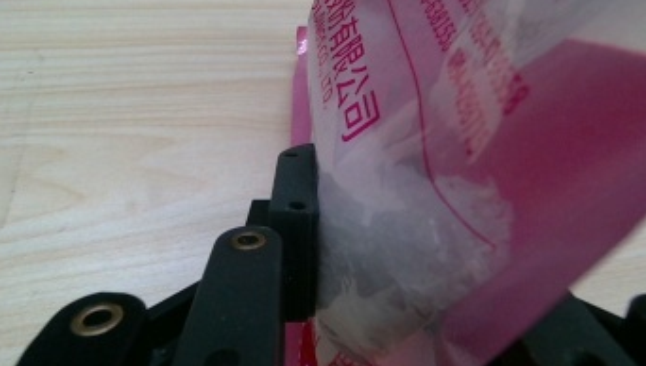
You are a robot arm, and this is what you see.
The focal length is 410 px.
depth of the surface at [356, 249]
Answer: 7.3 cm
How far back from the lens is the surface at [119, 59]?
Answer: 18.1 cm
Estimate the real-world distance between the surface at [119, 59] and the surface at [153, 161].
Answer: 6.1 cm
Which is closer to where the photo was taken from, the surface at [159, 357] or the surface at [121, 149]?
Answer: The surface at [159, 357]
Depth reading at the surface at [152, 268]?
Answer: 13.1 cm
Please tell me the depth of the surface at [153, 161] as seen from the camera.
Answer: 15.3 cm
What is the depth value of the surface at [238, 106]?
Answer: 17.2 cm
